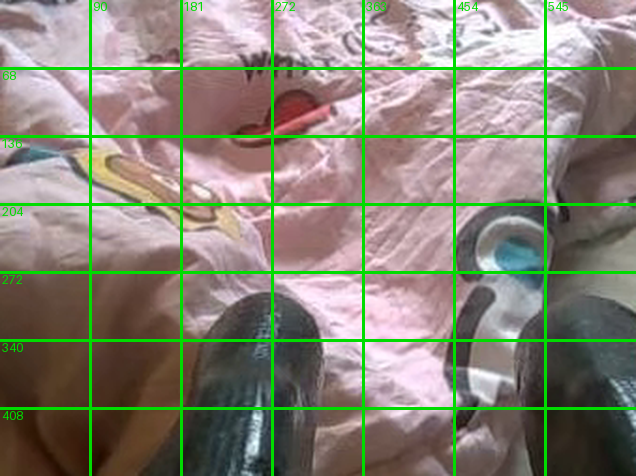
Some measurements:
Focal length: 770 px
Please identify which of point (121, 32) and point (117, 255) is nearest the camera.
point (117, 255)
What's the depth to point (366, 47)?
around 61.5 centimeters
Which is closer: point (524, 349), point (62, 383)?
point (524, 349)
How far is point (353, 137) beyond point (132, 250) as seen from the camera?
around 18.2 centimeters
